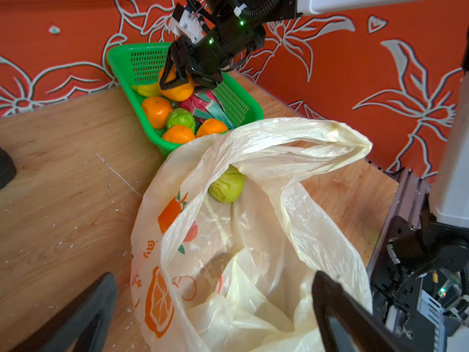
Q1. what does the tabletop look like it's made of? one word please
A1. wood

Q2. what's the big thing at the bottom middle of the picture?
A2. an open plastic bag

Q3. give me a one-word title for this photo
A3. groceries

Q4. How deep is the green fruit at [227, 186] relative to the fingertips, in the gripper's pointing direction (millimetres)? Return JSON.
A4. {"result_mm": 249}

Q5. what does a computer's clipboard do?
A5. it temporarily holds whatever you copy or cut so you can paste it somewhere else.

